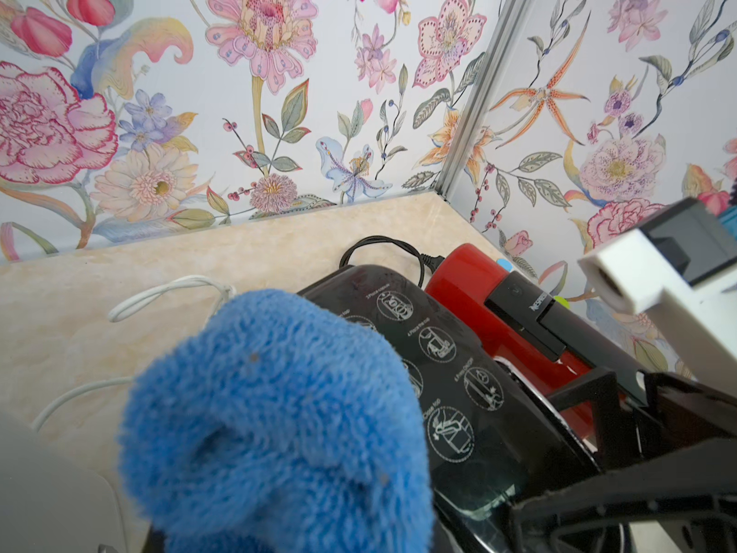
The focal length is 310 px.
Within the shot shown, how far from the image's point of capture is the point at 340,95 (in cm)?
53.9

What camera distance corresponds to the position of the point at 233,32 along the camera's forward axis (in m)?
0.404

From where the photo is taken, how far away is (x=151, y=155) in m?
0.446

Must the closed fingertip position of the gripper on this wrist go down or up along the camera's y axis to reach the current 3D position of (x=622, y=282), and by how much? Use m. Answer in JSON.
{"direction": "up", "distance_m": 0.046}

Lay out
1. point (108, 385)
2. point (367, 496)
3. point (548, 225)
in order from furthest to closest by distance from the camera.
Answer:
point (548, 225)
point (108, 385)
point (367, 496)

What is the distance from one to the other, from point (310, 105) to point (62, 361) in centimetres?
46.1

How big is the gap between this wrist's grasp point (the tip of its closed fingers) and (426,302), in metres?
0.105

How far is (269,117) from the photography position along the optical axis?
499 mm

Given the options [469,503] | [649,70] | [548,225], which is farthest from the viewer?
[548,225]

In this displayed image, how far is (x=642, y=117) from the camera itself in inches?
19.25

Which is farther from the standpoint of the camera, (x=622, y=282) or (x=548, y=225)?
(x=548, y=225)

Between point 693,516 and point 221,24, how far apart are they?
0.555m

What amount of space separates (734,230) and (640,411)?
100 mm

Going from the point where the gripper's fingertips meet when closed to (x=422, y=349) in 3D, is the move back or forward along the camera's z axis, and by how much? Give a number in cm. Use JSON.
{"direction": "forward", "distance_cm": 6.9}

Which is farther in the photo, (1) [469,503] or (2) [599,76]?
(2) [599,76]

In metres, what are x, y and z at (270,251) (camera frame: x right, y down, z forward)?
(-0.165, -0.040, 0.529)

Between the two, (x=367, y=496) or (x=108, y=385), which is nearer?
(x=367, y=496)

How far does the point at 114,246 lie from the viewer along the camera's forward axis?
1.534 ft

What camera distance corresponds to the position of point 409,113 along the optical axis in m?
0.643

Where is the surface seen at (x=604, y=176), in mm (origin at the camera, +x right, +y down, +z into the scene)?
(434, -173, 551)

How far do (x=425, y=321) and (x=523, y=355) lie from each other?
0.452 ft

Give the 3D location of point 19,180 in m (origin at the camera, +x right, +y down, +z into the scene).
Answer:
(-0.427, -0.110, 0.389)

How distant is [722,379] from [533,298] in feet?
0.478

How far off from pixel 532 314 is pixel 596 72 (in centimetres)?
51.8

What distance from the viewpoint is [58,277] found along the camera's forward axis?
416mm

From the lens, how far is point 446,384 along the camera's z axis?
0.506 feet

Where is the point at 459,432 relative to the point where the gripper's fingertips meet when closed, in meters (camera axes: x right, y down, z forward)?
(0.038, 0.017, 0.044)
